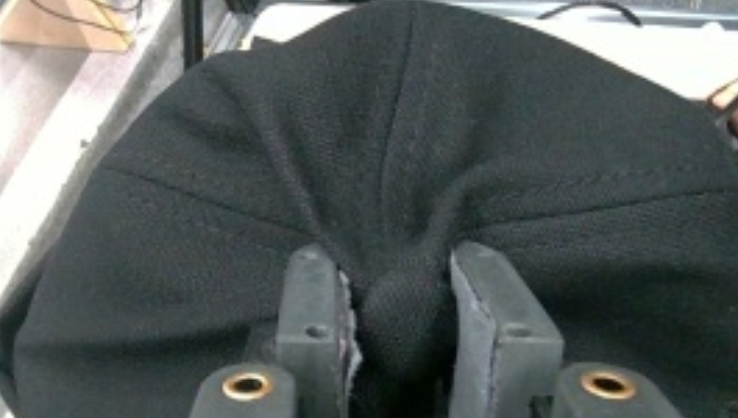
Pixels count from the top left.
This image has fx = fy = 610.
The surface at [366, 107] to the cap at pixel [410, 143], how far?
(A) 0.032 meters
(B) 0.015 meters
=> (B) 0.015 meters
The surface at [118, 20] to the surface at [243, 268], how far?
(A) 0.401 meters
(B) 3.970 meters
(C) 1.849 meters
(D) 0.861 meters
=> (C) 1.849 meters
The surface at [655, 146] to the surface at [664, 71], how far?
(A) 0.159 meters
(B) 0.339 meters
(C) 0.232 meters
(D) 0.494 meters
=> (D) 0.494 meters
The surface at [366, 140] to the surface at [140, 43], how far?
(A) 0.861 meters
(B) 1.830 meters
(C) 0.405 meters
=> (B) 1.830 meters
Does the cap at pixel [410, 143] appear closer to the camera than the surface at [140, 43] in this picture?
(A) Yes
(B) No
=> (A) Yes
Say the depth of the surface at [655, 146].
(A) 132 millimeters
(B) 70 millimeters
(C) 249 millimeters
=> (A) 132 millimeters
